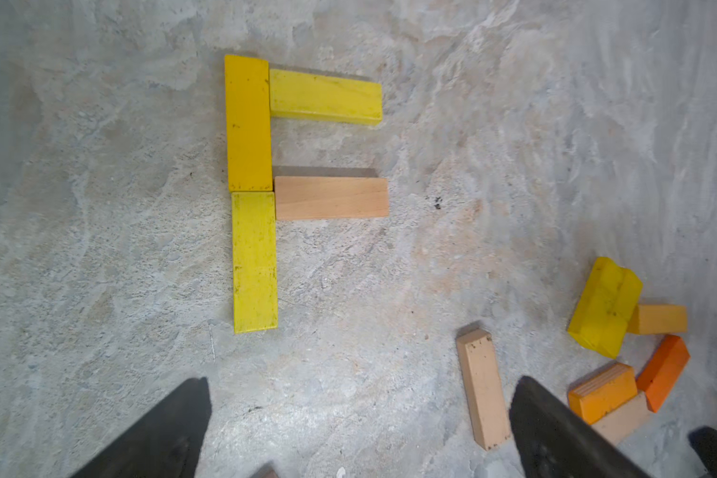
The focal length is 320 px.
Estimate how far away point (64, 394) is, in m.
0.182
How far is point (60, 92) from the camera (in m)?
0.191
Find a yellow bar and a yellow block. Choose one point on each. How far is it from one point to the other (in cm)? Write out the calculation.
Yellow bar: pixel (244, 69), depth ≈ 22.2 cm
Yellow block: pixel (317, 97), depth ≈ 23.9 cm
Gap across the image ≈ 5.0 cm
Depth gap = 23.9 - 22.2 = 1.7 cm
Distance = sqrt(gap across the image^2 + depth gap^2) = sqrt(5.0^2 + 1.7^2) = 5.3 cm
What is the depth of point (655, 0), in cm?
42.7
